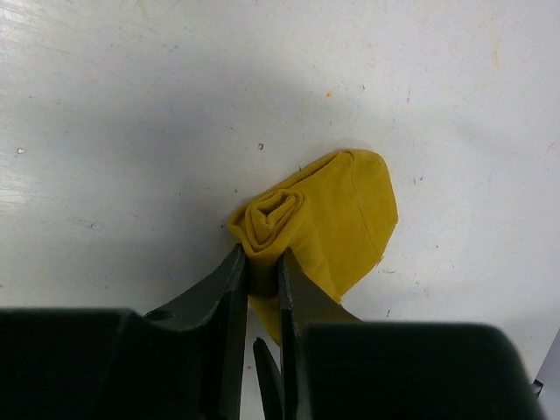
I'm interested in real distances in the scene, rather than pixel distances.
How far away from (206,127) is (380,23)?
0.102 m

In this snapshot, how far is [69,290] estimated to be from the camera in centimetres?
13.0

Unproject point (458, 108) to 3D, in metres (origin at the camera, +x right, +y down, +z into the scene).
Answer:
(0.118, -0.067, 0.222)

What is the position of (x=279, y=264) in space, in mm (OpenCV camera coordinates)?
(0, 20, 132)

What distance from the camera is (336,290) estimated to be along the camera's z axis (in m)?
0.198

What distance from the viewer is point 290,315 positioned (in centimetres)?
7.6

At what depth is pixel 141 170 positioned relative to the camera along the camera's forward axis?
13.1cm

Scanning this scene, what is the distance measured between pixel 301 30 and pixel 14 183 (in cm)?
12.4

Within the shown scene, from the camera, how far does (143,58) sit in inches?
4.67

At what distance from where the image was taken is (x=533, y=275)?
0.393 m

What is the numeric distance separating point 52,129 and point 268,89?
3.26 inches

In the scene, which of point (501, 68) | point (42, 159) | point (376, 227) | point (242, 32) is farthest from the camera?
point (501, 68)

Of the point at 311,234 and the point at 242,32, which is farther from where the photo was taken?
the point at 311,234

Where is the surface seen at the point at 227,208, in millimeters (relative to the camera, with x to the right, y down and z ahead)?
(-23, -2, 156)

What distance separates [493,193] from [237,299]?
26.6 cm

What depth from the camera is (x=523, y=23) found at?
229mm

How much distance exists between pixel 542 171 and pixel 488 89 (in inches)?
5.63

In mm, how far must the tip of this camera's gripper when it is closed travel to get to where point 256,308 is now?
26

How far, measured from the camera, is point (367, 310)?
23.9 centimetres

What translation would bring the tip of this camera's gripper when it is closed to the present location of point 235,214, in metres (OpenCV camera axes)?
(-0.014, -0.017, 0.007)

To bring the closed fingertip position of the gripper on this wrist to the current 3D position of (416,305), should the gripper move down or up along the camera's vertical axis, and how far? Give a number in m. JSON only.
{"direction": "down", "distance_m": 0.057}

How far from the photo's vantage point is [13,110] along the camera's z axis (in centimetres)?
10.5

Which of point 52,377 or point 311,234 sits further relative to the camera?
point 311,234

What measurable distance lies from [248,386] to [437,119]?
0.654ft

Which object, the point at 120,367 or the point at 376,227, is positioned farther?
the point at 376,227

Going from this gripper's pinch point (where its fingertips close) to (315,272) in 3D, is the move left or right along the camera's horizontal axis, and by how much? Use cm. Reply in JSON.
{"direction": "right", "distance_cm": 2.5}

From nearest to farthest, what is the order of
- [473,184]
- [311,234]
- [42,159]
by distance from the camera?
[42,159] < [311,234] < [473,184]
